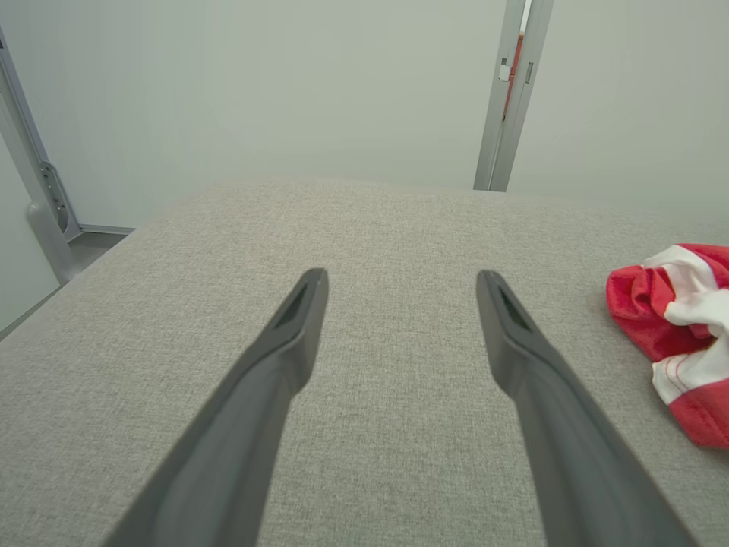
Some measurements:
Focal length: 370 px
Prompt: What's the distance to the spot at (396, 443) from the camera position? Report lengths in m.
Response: roughly 0.196 metres

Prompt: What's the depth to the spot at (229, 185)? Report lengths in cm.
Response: roughly 48.7 centimetres

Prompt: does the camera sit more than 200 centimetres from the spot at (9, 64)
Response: no

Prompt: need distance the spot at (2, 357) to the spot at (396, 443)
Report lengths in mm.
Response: roughly 271 millimetres

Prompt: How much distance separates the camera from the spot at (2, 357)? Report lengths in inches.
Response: roughly 10.1 inches

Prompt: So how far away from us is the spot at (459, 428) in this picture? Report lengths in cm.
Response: roughly 20.1 centimetres

